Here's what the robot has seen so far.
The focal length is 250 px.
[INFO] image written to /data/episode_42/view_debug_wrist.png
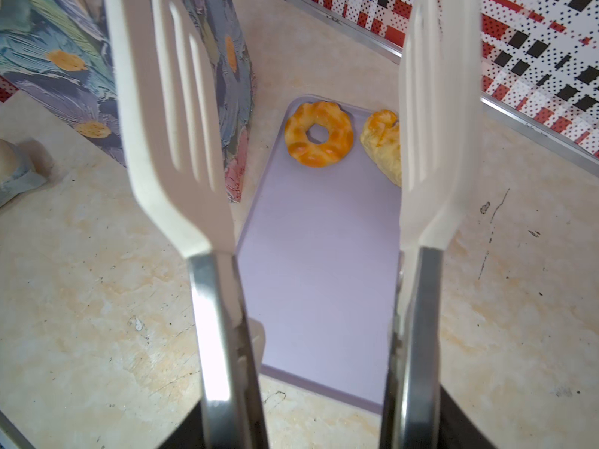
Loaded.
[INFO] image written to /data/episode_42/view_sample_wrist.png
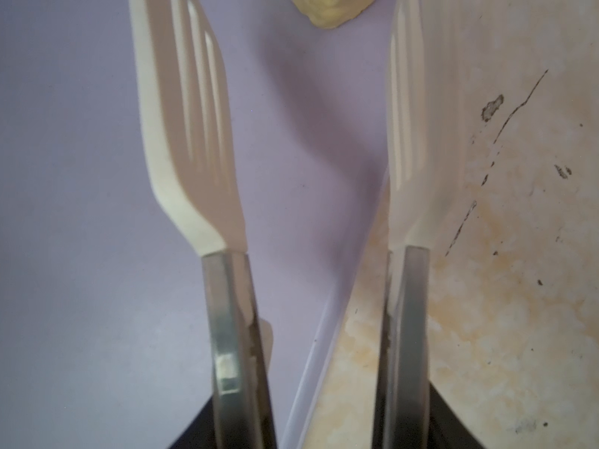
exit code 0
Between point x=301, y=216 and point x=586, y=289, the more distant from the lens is point x=586, y=289.
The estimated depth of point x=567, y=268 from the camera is 18.0 centimetres.
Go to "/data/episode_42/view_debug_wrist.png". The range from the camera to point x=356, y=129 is 39.3 centimetres.
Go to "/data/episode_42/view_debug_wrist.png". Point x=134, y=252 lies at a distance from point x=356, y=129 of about 36.7 centimetres.
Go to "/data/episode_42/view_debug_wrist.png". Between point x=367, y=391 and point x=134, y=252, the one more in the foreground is point x=367, y=391.
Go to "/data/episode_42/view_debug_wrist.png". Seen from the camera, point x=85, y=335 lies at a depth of 34.9 centimetres.
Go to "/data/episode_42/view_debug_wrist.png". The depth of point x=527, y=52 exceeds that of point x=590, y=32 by 5.9 centimetres.
